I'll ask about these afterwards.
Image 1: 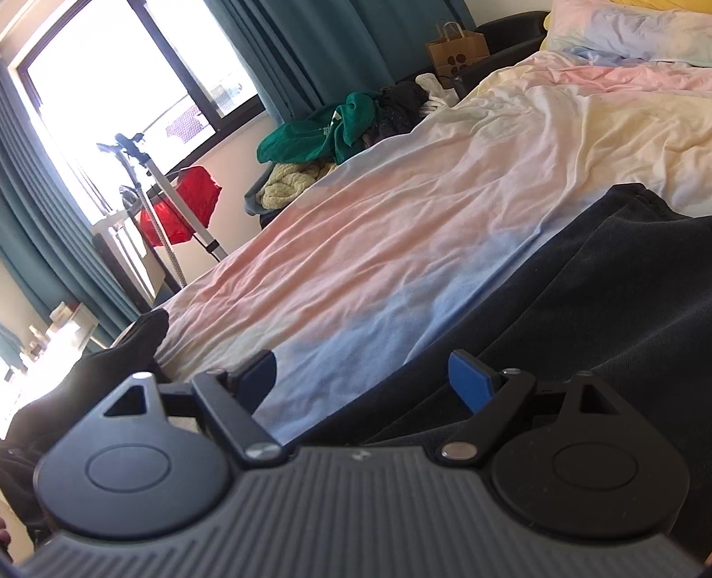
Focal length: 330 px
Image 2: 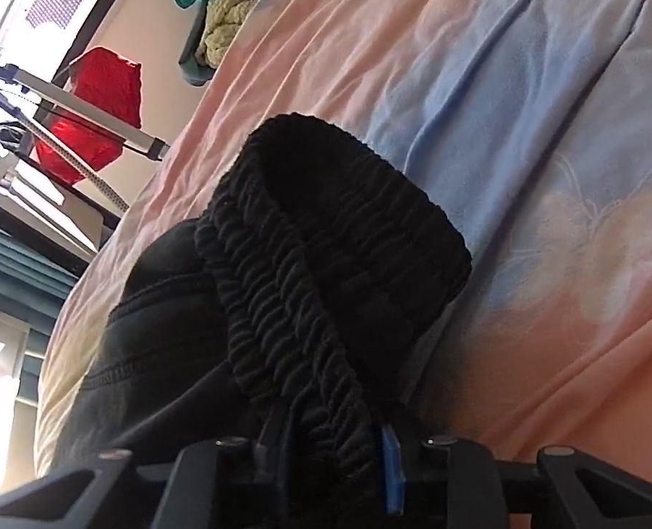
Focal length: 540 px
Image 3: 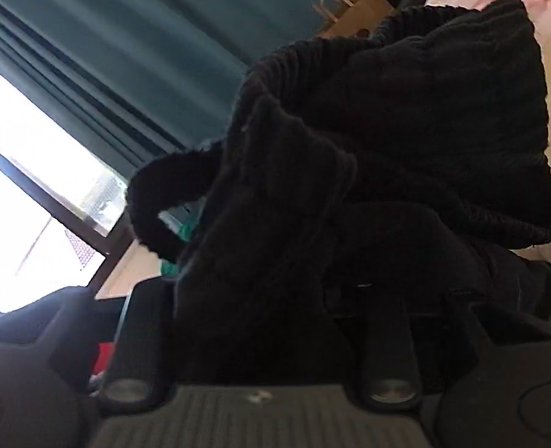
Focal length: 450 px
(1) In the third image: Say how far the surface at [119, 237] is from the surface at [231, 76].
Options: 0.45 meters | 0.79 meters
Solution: 0.79 meters
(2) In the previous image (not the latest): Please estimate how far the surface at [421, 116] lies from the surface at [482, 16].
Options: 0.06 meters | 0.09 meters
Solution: 0.09 meters
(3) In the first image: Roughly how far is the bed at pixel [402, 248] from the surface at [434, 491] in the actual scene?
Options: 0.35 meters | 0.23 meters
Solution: 0.35 meters
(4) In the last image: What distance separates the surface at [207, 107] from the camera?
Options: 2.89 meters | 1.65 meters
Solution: 1.65 meters
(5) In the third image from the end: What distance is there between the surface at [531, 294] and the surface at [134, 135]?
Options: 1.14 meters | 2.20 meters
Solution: 1.14 meters
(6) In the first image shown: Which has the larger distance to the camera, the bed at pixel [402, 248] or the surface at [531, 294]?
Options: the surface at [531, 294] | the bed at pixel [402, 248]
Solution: the bed at pixel [402, 248]
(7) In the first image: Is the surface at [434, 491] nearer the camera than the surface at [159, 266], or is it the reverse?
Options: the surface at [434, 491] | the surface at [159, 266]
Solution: the surface at [434, 491]
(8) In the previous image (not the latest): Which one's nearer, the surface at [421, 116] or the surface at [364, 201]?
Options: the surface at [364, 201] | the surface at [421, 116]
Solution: the surface at [364, 201]
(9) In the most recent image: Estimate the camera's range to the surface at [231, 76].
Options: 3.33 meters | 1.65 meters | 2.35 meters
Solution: 1.65 meters
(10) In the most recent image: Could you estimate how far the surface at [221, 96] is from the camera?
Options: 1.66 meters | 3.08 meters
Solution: 1.66 meters
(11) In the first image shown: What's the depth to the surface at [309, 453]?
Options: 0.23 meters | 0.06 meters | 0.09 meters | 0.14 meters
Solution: 0.06 meters
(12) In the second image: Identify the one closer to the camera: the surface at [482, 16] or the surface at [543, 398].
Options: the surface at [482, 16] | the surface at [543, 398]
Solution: the surface at [543, 398]
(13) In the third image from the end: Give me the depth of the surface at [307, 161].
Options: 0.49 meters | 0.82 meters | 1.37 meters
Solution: 1.37 meters
